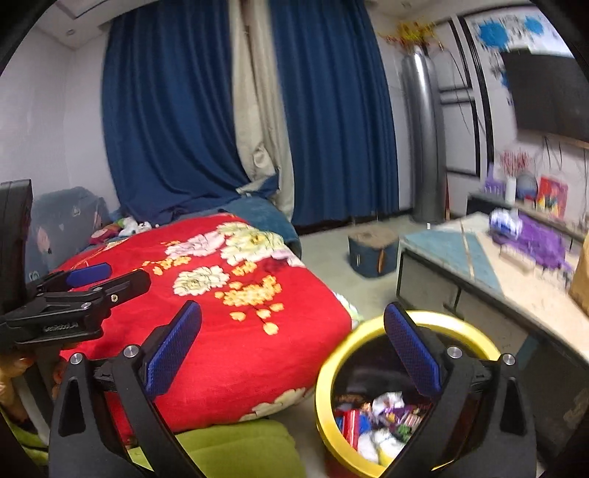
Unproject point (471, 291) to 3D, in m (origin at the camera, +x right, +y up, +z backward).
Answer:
(0.525, -0.146, -0.497)

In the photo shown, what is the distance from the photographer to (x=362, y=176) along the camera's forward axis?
2039 millimetres

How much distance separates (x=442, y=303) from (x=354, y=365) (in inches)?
21.21

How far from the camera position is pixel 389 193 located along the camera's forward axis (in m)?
2.135

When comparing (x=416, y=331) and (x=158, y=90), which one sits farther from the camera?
(x=158, y=90)

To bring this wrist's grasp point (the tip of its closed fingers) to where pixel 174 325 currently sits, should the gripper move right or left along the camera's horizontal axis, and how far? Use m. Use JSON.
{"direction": "left", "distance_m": 0.055}

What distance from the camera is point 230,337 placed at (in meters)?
0.238

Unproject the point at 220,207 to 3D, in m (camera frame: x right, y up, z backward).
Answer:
(-0.500, 0.234, -1.495)

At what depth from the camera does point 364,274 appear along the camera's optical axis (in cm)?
135.7

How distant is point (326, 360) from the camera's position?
26.1cm

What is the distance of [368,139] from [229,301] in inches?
83.30

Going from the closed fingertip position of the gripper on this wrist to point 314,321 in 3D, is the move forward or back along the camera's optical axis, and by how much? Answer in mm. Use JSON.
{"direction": "forward", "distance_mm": 134}

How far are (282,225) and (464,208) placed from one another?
6.603ft

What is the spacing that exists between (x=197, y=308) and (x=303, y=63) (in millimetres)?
2170

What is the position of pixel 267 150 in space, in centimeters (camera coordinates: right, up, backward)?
(-20.7, 73.5, -171.1)

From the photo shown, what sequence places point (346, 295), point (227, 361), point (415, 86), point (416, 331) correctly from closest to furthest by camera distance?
1. point (416, 331)
2. point (227, 361)
3. point (346, 295)
4. point (415, 86)

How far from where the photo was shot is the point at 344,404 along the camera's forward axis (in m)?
0.342

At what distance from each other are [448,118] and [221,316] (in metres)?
2.564

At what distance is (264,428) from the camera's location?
21.2cm

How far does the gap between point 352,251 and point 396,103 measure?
1.741 meters

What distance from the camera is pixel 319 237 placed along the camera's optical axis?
2055 mm

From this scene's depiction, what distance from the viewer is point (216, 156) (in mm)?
1684

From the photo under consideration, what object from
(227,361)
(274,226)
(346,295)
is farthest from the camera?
(346,295)

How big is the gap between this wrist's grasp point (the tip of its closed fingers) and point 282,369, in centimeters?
13.9

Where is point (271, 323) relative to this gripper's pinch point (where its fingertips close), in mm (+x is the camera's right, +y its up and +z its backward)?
(-27, -62, -130)

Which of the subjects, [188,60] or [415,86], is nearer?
[188,60]

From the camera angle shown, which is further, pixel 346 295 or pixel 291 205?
pixel 291 205
